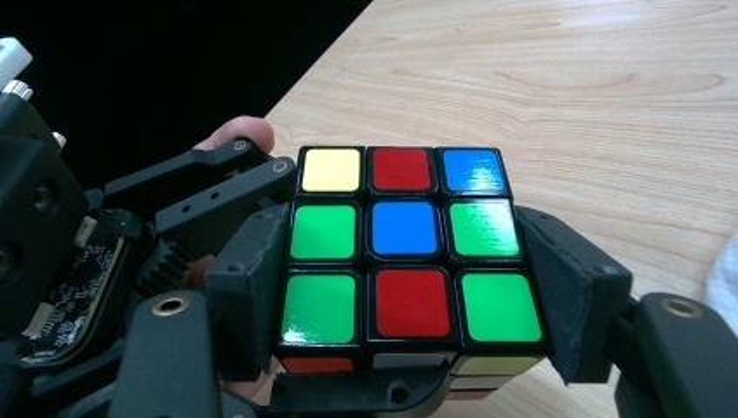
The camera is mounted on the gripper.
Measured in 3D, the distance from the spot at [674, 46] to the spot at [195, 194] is 28cm.
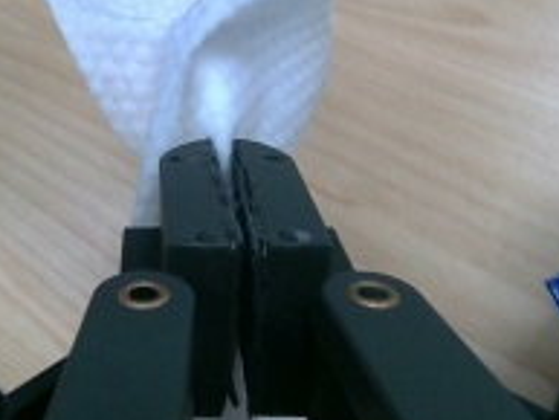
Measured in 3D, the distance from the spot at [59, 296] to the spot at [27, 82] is 8cm.
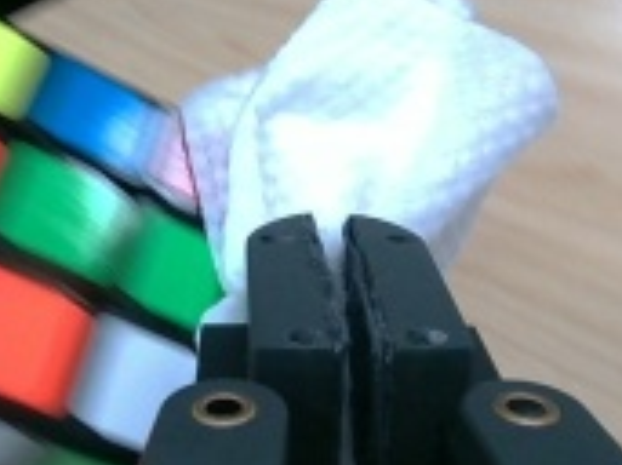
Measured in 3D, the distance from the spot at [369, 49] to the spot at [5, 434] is 8cm.
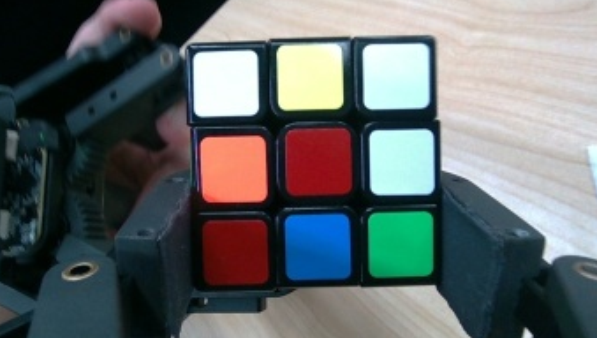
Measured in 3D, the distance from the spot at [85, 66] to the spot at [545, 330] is 15cm.
